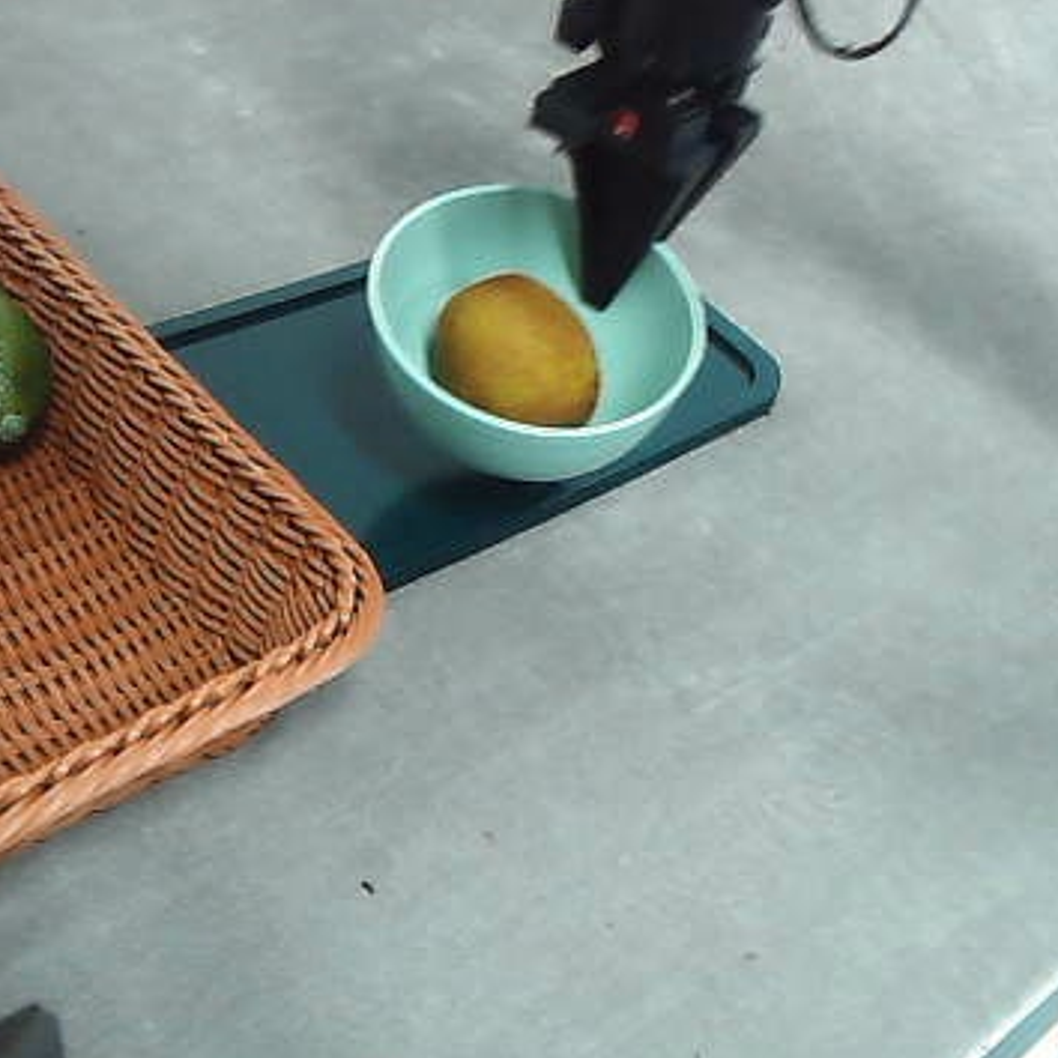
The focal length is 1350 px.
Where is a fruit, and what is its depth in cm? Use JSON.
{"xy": [515, 348], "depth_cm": 50.9}
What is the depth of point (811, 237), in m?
0.705
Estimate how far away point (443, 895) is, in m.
0.422
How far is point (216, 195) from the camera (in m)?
0.637
